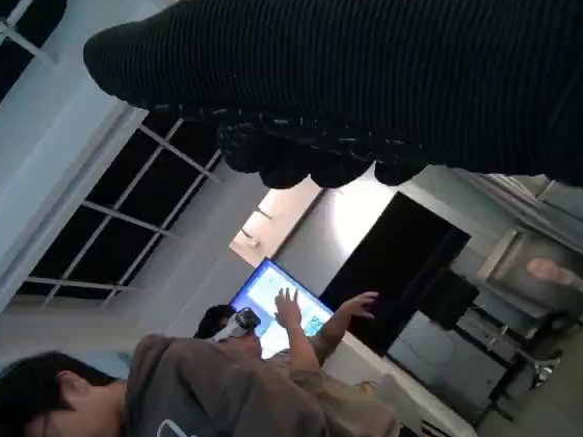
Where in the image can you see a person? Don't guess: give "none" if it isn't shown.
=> [109, 414]
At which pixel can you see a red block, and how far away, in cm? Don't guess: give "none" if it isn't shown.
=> none
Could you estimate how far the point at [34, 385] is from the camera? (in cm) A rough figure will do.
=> 65
